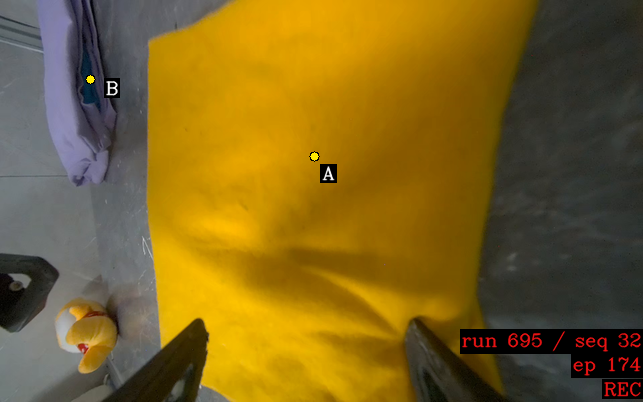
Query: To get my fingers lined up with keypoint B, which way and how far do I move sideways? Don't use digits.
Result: thirty-two centimetres to the left
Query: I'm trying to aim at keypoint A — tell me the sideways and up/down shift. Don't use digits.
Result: zero centimetres to the right, six centimetres up
